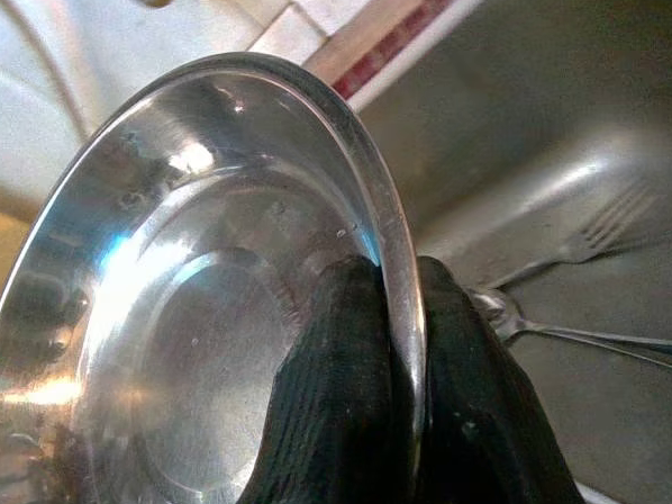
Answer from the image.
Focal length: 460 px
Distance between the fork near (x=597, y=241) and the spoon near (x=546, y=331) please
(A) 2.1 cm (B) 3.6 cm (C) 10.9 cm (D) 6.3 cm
D
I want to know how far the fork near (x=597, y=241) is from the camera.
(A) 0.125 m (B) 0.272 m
B
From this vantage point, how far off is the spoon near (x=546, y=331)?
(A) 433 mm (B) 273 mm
B
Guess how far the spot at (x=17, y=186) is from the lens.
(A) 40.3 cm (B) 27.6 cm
A
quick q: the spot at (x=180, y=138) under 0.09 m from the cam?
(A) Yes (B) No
B
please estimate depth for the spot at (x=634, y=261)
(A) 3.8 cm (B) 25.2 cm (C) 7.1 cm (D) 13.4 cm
B
